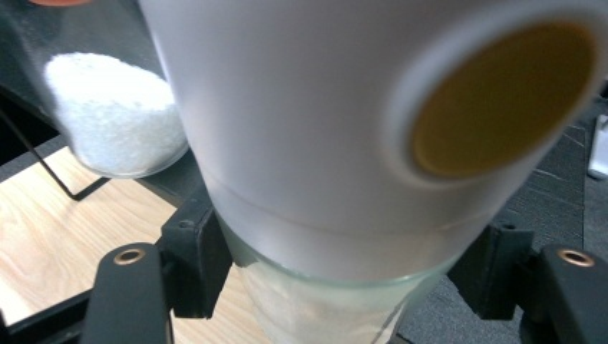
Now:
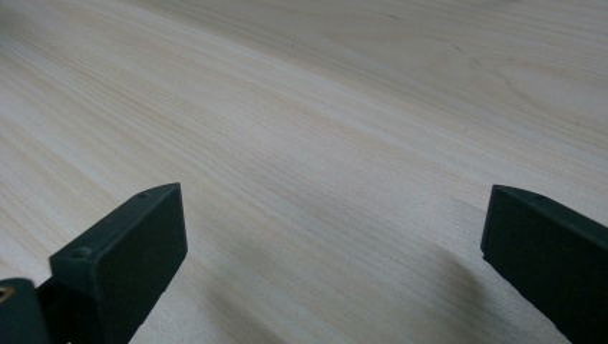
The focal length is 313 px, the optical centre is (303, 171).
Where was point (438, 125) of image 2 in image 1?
out of view
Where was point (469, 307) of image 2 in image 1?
out of view
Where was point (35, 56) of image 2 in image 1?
out of view
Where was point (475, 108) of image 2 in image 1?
out of view
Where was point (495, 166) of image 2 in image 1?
out of view
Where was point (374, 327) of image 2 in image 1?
out of view
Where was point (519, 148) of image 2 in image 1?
out of view
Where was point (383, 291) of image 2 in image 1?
out of view
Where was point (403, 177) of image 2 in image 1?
out of view
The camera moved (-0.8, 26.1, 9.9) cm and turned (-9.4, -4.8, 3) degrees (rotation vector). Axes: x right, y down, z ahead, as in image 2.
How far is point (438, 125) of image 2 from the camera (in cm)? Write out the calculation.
Match in image 1: out of view, so can't triangulate
Depth by eye: about 16.8 cm
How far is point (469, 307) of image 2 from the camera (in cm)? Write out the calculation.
Match in image 1: out of view, so can't triangulate
Depth by eye: about 12.3 cm
